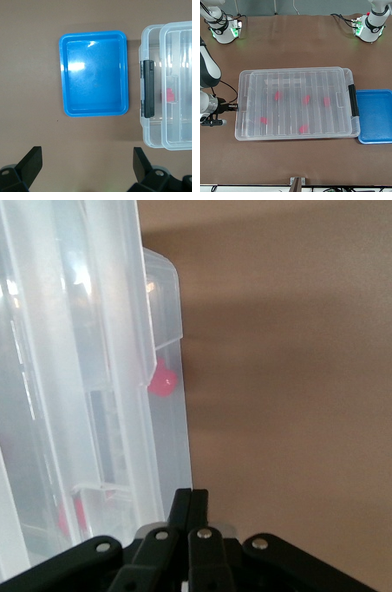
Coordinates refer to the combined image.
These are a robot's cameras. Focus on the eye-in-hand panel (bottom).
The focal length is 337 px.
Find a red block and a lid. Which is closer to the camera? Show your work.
Red block: pixel (161, 379), depth ~ 30.5 cm
Lid: pixel (39, 349), depth ~ 20.4 cm
Compare the depths: 20.4 < 30.5
Closer to the camera: lid
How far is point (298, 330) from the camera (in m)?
0.278
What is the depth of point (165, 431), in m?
0.316
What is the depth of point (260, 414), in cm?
30.7
